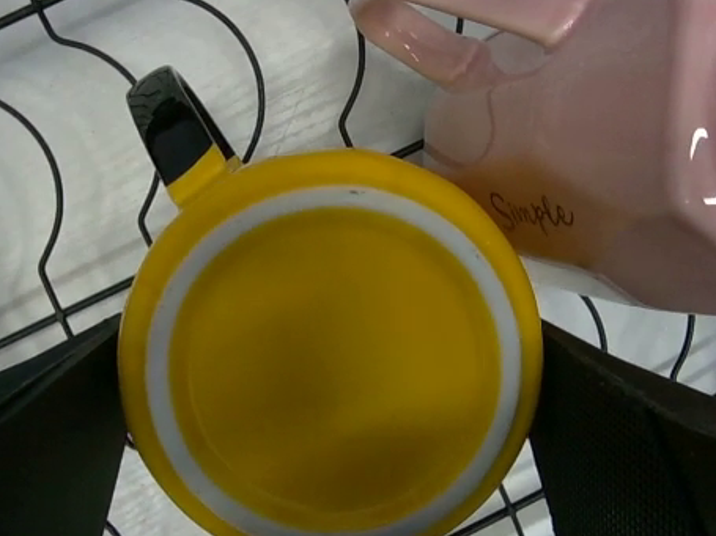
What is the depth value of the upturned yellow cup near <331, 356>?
approx. 116 mm
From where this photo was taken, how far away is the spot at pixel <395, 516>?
approx. 121 mm
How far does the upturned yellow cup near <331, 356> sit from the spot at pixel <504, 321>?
approx. 32 mm
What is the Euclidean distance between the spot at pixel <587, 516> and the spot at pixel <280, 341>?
approx. 60 mm
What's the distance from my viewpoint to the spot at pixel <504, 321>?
approx. 114 mm
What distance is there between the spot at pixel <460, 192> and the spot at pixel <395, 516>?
approx. 63 mm
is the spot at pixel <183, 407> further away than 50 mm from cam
yes
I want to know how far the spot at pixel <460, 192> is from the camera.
approx. 112 mm
